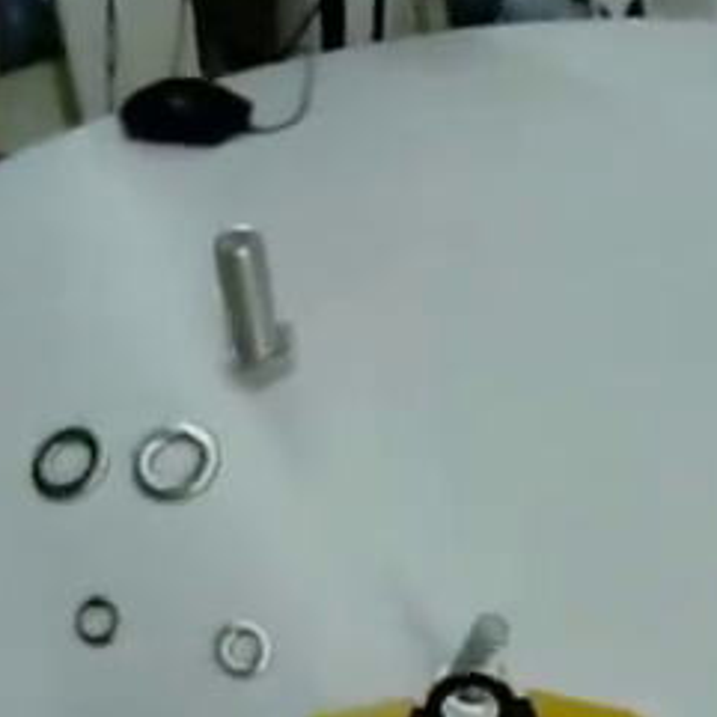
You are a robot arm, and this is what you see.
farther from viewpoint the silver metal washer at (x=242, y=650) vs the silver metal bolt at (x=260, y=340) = the silver metal bolt
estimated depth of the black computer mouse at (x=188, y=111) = 0.381 m
